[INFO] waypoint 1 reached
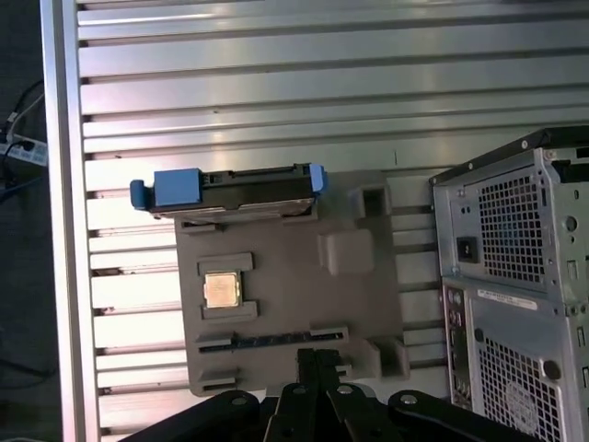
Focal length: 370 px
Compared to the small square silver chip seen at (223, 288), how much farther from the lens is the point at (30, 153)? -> 82.5 centimetres
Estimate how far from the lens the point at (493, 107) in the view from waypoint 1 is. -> 38.6 centimetres
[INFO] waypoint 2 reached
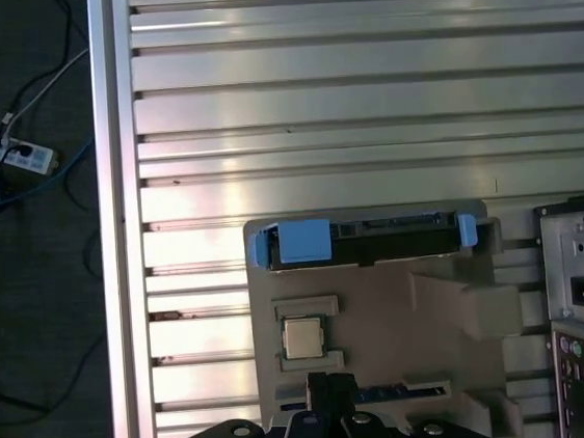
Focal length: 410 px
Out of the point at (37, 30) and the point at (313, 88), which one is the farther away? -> The point at (37, 30)
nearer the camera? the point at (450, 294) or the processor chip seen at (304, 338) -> The point at (450, 294)
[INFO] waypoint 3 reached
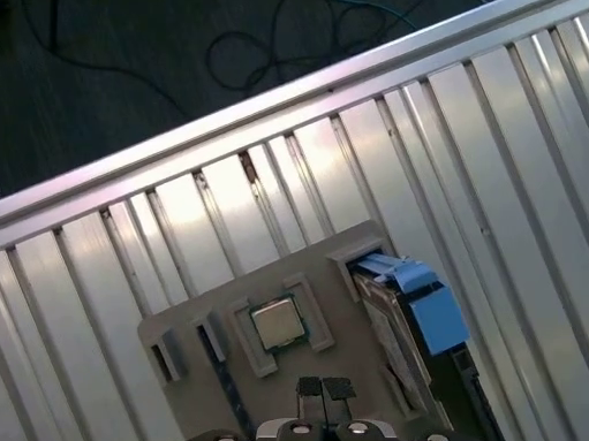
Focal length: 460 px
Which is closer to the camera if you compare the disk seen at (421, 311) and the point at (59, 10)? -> The disk seen at (421, 311)
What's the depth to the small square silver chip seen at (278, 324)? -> 34.4 centimetres
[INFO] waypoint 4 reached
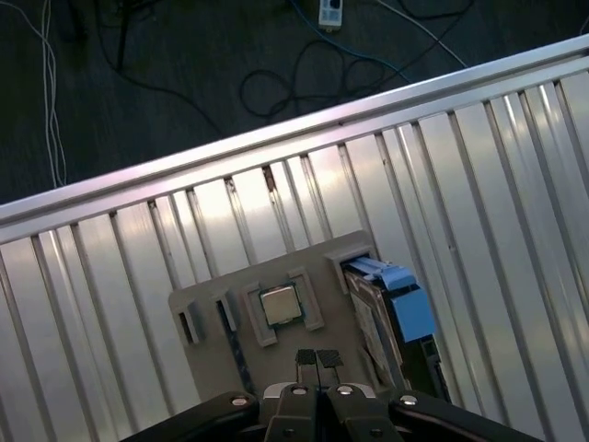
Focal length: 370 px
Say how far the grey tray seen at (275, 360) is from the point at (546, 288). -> 28.8 centimetres
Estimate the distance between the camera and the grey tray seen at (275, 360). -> 35.5 centimetres
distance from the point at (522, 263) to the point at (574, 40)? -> 24.2 centimetres
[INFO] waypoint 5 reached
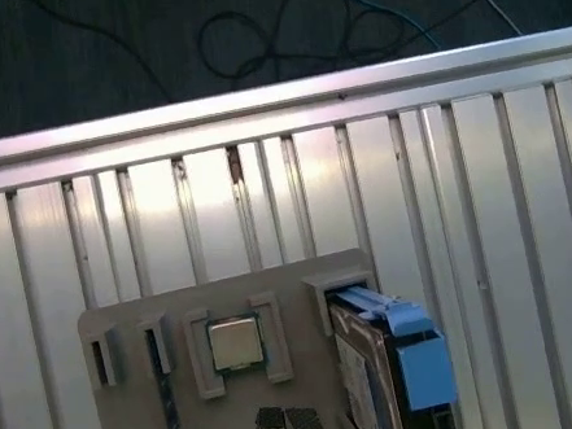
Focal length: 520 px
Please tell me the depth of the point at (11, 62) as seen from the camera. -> 116.7 centimetres
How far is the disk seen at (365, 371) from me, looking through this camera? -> 25.6 centimetres
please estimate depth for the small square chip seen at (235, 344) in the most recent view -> 34.0 centimetres
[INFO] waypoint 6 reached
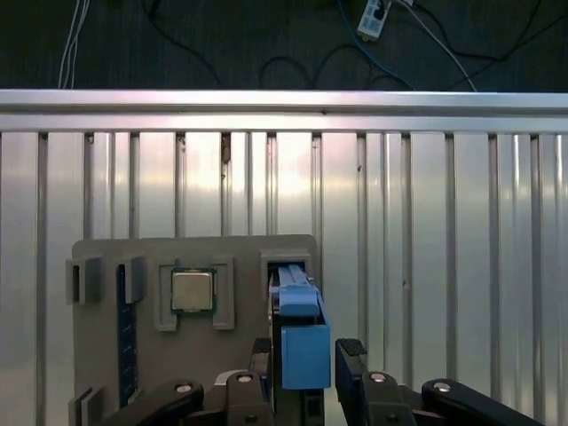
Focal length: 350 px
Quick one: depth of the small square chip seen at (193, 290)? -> 28.4 centimetres
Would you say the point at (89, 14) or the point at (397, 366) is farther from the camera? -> The point at (89, 14)
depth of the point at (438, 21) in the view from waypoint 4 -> 123.8 centimetres
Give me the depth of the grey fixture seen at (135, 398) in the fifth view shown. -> 34.4 centimetres
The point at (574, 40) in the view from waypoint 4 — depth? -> 38.0 centimetres
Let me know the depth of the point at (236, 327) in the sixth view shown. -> 29.6 centimetres
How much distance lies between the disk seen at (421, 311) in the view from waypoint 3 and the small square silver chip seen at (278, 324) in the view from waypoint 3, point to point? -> 15.7 centimetres
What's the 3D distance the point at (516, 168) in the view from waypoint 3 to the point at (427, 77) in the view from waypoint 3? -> 10.6 centimetres
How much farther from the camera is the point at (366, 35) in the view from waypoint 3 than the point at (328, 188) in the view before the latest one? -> 85.0 centimetres
